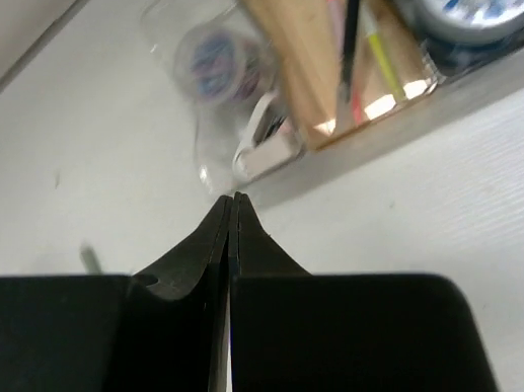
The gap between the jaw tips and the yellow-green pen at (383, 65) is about 184 millimetres.
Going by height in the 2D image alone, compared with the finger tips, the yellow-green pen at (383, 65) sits higher.
